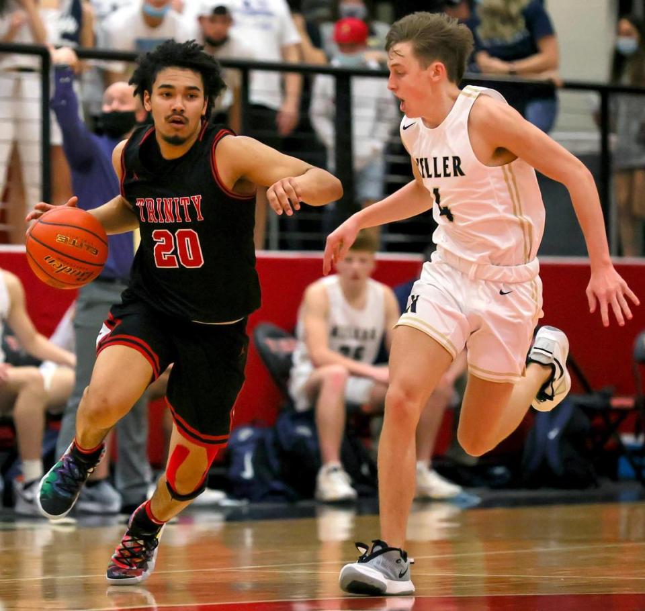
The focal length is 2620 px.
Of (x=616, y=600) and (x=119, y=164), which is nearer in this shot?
(x=616, y=600)

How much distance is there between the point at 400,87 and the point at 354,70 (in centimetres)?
938

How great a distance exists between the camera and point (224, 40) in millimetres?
18484

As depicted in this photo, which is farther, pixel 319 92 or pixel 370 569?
pixel 319 92

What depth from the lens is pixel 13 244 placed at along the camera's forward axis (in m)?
17.8

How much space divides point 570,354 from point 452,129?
10.8 metres

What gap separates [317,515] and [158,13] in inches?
160

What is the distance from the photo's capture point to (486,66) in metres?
20.0

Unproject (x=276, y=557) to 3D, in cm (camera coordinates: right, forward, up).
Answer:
(-21, 1177, -114)

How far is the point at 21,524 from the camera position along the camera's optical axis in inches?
566

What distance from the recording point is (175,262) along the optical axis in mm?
10195

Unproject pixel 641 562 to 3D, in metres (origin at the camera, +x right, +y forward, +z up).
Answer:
(1.37, 11.28, -1.11)

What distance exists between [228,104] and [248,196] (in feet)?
28.2

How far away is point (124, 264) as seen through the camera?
15.2 meters

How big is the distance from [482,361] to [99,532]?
3919 mm

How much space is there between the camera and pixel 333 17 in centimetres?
2072

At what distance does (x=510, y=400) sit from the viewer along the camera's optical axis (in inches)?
444

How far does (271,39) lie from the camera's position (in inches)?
753

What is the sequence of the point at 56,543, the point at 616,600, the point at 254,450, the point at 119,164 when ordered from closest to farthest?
1. the point at 616,600
2. the point at 119,164
3. the point at 56,543
4. the point at 254,450

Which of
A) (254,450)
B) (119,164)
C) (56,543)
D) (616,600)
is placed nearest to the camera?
(616,600)

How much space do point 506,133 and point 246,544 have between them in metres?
3.89

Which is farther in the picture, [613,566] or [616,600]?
[613,566]

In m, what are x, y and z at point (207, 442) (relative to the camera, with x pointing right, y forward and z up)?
(-0.45, 10.18, -0.53)
